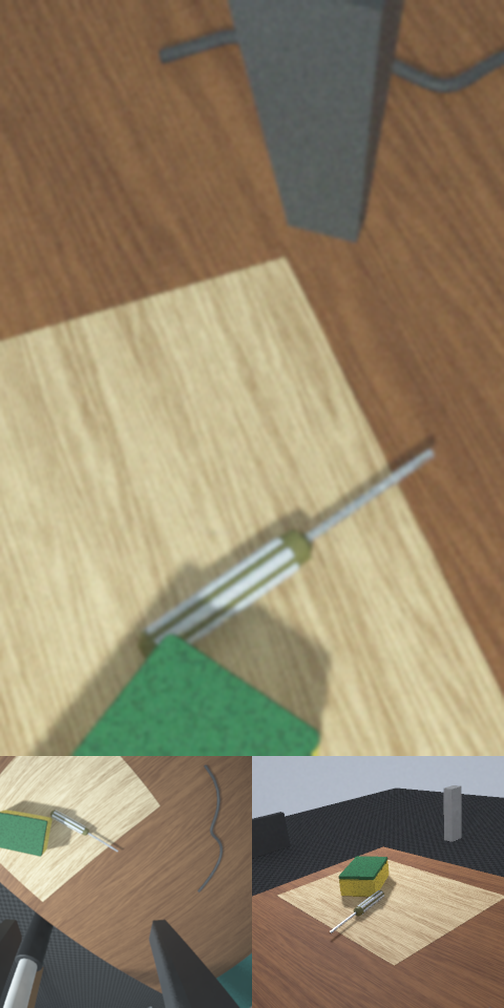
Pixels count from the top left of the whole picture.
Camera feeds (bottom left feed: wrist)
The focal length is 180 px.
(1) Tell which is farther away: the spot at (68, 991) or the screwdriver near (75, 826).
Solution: spot at (68, 991)
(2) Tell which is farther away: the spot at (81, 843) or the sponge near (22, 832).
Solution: spot at (81, 843)
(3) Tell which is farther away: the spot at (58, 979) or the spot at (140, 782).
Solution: spot at (58, 979)
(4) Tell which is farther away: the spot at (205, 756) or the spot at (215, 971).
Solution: spot at (215, 971)
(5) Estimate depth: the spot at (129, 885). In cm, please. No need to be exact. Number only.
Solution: 38
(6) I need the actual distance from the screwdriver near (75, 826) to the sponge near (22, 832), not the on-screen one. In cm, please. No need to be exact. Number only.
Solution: 9
